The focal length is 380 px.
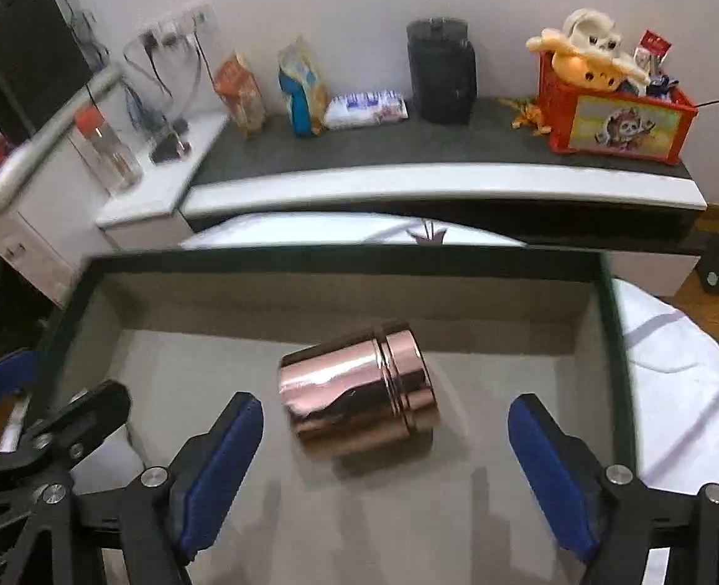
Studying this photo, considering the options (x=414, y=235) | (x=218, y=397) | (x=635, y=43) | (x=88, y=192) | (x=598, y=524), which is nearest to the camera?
(x=598, y=524)

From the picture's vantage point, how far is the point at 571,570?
0.348ft

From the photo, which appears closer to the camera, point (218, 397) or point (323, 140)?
point (218, 397)

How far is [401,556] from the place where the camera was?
129mm

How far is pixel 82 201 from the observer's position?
786 mm

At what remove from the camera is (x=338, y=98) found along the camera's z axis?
0.87 meters

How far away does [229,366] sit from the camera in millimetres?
194

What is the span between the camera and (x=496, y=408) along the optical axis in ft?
0.51

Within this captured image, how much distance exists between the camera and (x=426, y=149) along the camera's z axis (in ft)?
2.42

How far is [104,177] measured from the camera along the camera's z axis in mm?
835

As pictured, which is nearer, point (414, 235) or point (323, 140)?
point (414, 235)

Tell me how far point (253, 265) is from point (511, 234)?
66.2 cm

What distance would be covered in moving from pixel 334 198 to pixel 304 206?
0.07 m

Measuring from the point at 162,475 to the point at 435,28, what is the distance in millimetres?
837

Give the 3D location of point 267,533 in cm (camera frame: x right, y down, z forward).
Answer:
(-4.3, 10.7, 14.4)

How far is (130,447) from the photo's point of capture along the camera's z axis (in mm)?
170

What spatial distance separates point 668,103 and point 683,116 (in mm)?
52

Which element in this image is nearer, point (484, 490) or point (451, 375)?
point (484, 490)

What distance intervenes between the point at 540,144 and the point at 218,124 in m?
0.81

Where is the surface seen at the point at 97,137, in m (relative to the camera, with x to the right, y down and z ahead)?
(-0.641, -0.375, 0.715)

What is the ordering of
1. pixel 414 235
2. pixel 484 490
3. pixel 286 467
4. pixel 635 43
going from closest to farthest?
pixel 484 490
pixel 286 467
pixel 414 235
pixel 635 43

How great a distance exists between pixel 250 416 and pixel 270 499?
3.01 inches

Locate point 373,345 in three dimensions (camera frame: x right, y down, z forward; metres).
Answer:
(0.005, 0.019, 0.137)
